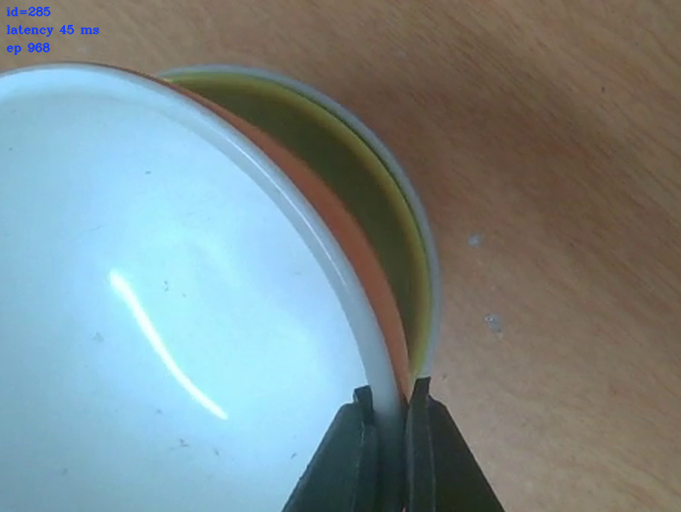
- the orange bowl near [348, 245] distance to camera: 9.2 centimetres
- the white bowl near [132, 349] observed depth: 15.6 centimetres
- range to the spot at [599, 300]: 19.9 centimetres
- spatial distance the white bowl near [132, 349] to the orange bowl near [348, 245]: 8.7 centimetres
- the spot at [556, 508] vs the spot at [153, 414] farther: the spot at [556, 508]
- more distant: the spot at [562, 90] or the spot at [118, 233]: the spot at [562, 90]
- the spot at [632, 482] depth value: 20.4 centimetres
